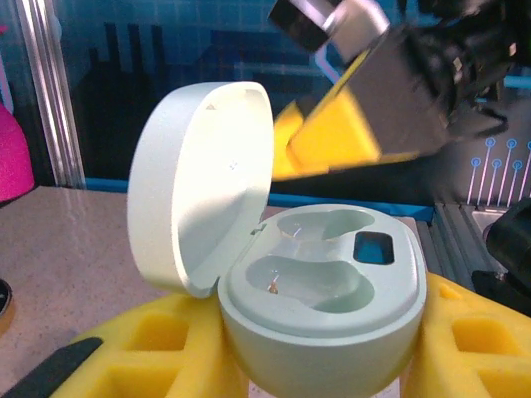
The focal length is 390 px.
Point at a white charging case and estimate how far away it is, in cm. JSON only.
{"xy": [334, 335], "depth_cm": 6.0}
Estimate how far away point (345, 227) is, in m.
0.092
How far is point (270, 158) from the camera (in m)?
0.111
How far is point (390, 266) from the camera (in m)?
0.074
